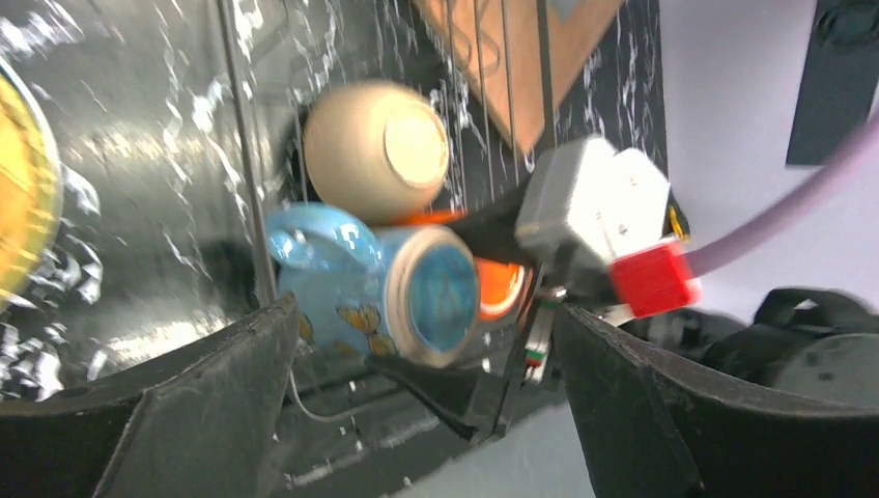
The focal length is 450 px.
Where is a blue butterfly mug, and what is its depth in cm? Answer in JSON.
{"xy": [383, 284], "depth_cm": 23.8}
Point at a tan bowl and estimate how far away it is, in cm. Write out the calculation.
Position in the image: (376, 139)
Endpoints: (306, 169), (446, 135)
Size in pixels = √((446 - 306)² + (169 - 135)²) = 144 px
Actual size ≈ 10.6 cm
Depth = focal length · actual size / size in pixels = 450 · 10.6 / 144 = 33.1 cm
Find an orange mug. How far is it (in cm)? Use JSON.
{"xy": [502, 277], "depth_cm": 34.4}
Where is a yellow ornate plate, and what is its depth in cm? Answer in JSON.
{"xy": [28, 153], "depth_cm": 23.2}
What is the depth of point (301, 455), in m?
0.360
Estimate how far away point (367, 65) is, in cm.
39.2
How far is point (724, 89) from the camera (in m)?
0.719
